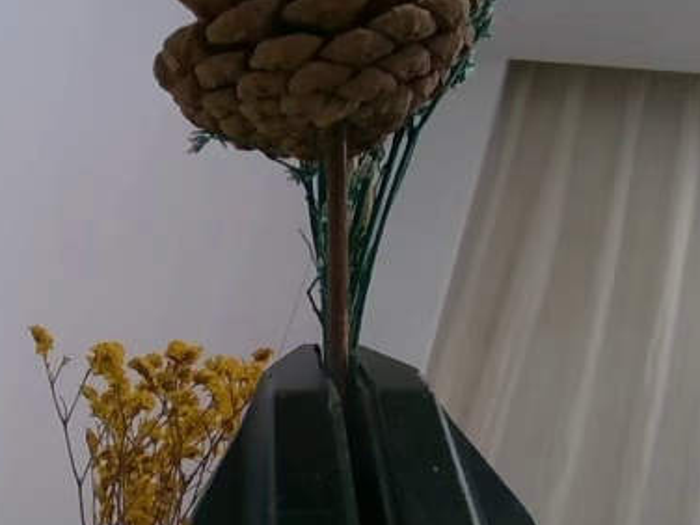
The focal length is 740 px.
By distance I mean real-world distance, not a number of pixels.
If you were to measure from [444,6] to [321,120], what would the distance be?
0.020 m

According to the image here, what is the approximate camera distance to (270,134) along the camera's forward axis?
9.7 centimetres

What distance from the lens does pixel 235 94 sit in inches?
3.64

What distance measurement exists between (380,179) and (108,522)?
10.05 inches

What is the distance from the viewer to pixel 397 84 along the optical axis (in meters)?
0.093

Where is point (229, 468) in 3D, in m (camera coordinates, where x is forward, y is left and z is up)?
(0.074, 0.012, -0.021)

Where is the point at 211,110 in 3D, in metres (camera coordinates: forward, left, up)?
(0.094, 0.018, 0.019)

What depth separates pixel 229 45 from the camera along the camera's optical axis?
0.092m

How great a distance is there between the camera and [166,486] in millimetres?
315

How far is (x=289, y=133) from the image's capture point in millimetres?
95

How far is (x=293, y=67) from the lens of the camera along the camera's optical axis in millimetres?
88

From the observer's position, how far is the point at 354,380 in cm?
8.7

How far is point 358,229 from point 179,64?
33 mm

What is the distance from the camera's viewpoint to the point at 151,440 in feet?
1.035

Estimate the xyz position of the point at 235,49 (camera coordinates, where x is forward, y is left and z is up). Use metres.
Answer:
(0.092, 0.014, 0.026)
